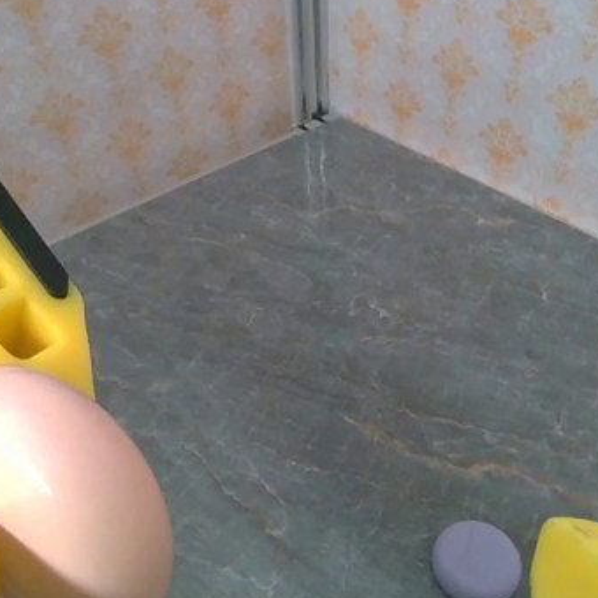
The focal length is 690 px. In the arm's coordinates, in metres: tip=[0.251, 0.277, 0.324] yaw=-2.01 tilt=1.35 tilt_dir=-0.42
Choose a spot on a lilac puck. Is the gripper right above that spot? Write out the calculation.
Lilac puck: at (477, 561)
Spot straight below the gripper: below the image
Offset right in the image ~ 0.096 m
Offset up in the image ~ 0.156 m
Image right, in the arm's axes = (cos(yaw), sin(yaw)) = (cos(-2.01), sin(-2.01)) = (-0.425, -0.905)
Image up, in the arm's axes = (-sin(yaw), cos(yaw)) = (0.905, -0.425)
Move = offset right * image right + offset up * image up = 0.096 * (-0.425, -0.905) + 0.156 * (0.905, -0.425) = (0.100, -0.153) m
Target = tip + move = (0.251, 0.277) + (0.100, -0.153) = (0.351, 0.124) m
Length of the move = sqrt(0.100**2 + (-0.153)**2) = 0.183 m
Lined up (within 0.02 m)? 0.183 >= 0.02, so no
